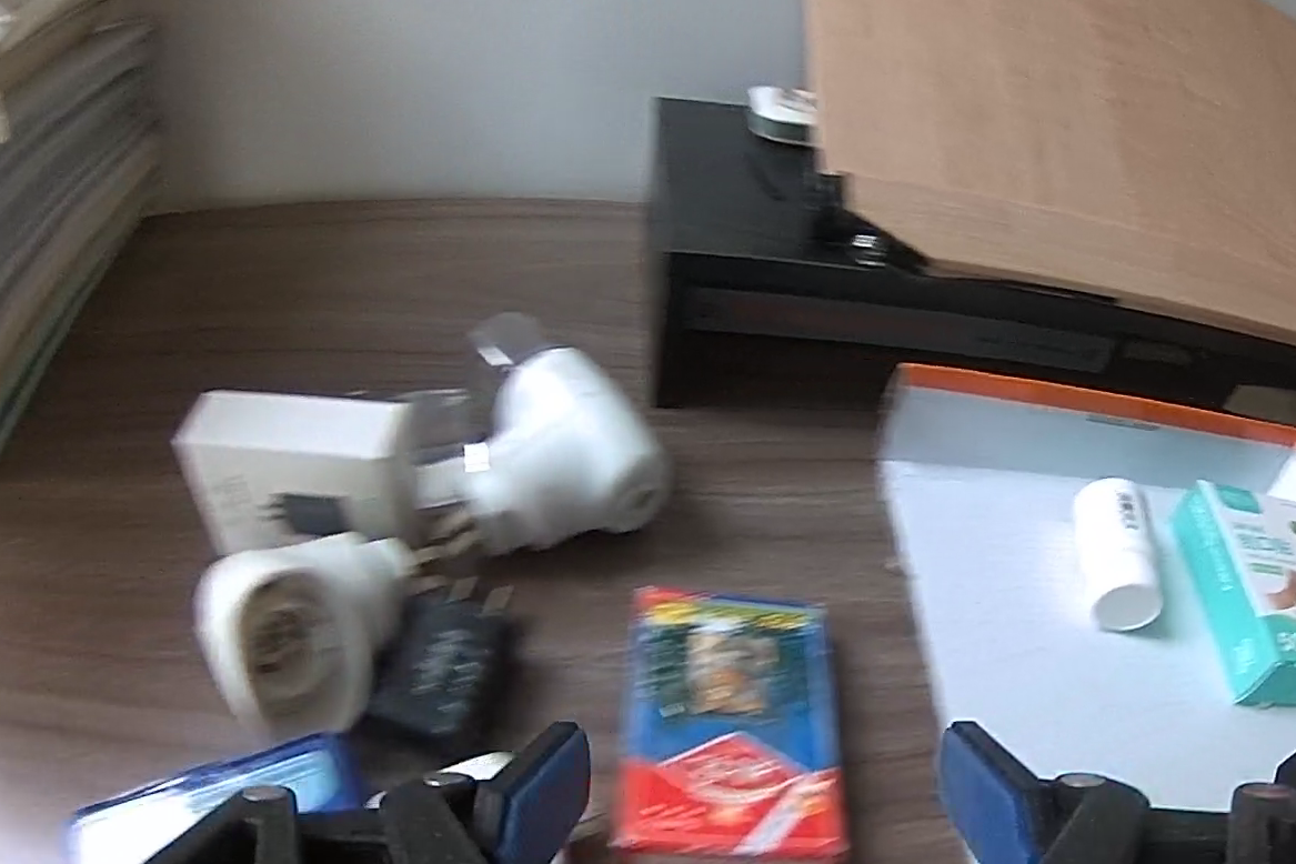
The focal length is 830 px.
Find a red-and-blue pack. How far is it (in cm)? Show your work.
Location: (729, 781)
Opposite edges: (624, 725), (836, 744)
Size in the image = √((836 - 624)² + (744 - 725)²) = 213 px
Actual size ≈ 6.0 cm
Depth = focal length × actual size / size in the image = 830 × 6.0 / 213 = 23.4 cm
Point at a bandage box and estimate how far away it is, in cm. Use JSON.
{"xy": [1284, 625], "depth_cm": 27.7}
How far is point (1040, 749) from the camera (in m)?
0.261
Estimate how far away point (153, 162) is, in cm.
37.7
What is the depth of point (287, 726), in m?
0.201
